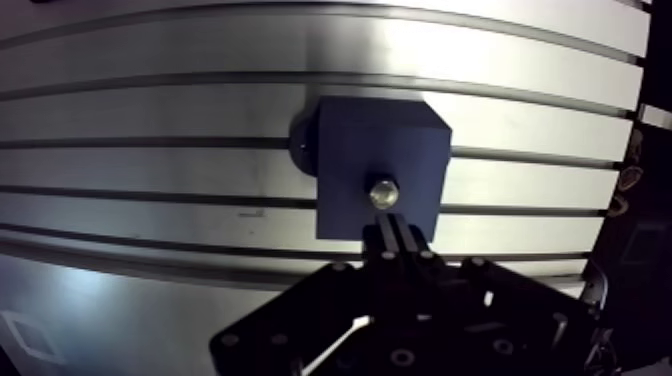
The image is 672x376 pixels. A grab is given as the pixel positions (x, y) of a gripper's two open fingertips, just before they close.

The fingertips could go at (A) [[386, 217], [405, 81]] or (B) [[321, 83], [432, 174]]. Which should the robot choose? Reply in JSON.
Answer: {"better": "A", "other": "finger_hits_object"}

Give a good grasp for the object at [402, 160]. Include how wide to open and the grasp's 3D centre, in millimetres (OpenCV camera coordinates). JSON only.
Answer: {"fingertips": [[354, 88], [382, 211]], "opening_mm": 82, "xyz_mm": [29, -23, 230]}

